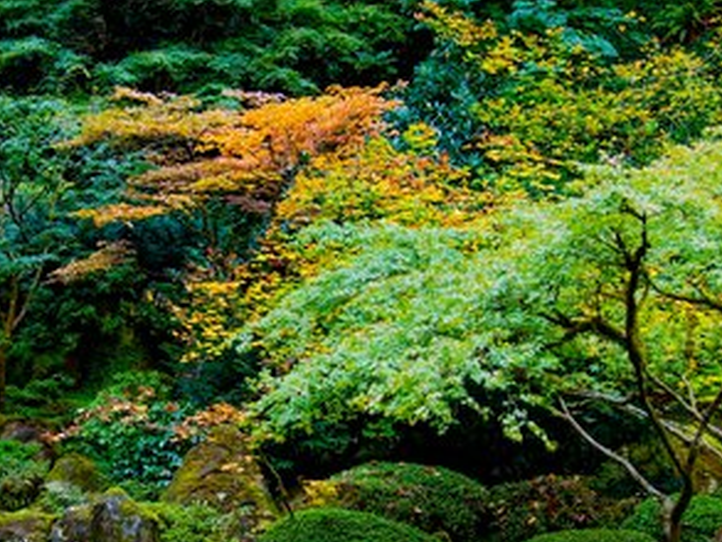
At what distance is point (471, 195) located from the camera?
1577 centimetres

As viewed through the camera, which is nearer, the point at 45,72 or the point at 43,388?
the point at 43,388

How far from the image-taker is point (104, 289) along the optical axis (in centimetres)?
1996

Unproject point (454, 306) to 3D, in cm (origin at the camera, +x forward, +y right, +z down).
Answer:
(1004, 70, 28)

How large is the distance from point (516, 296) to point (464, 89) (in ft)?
33.9

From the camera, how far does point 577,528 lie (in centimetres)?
1322

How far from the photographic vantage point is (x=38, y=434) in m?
17.9

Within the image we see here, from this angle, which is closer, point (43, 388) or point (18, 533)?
point (18, 533)

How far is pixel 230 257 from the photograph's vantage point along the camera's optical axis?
18048 mm

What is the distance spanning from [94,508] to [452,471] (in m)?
3.97

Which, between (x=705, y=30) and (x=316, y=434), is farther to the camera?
(x=705, y=30)

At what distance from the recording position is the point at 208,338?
656 inches

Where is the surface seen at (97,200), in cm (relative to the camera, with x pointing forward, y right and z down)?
(1950, -397, -107)

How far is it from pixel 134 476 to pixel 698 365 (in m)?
7.96

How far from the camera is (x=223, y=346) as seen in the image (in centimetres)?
1563

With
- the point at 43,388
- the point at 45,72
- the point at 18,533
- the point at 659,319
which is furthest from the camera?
the point at 45,72

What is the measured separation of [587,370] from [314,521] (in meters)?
2.93

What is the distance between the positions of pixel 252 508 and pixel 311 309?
151 inches

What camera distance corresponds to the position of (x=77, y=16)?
941 inches

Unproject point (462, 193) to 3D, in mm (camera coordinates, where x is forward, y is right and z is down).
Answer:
(16102, 1207, -931)

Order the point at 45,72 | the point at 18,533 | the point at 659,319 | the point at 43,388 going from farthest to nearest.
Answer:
the point at 45,72 → the point at 43,388 → the point at 18,533 → the point at 659,319

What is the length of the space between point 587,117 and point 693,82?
1736 millimetres

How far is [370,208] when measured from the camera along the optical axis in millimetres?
15885
